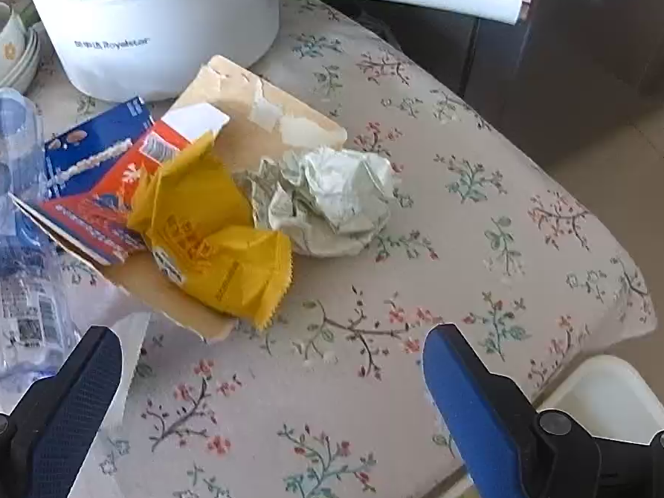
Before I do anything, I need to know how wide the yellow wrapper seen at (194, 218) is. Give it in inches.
2.3in
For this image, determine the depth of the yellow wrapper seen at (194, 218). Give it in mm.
251mm
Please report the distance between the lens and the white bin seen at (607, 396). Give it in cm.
27.2cm
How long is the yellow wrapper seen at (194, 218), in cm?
9.8cm
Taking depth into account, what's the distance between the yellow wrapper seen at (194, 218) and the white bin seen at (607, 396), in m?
0.343m
